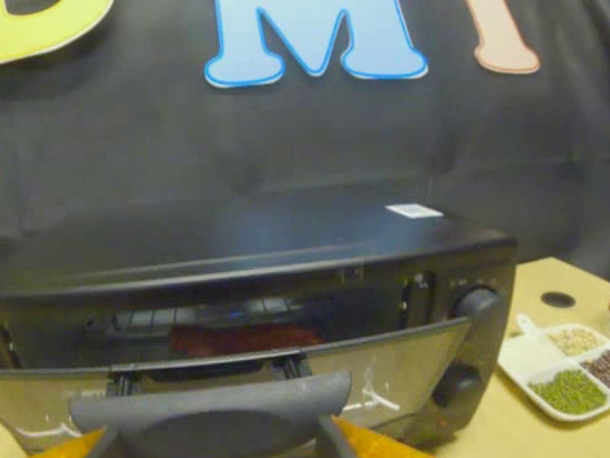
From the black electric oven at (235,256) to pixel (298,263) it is 0.041 meters.
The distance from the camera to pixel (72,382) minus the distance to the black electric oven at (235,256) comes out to -0.110 meters.
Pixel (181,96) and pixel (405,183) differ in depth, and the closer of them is pixel (181,96).
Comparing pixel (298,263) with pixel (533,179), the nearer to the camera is pixel (298,263).
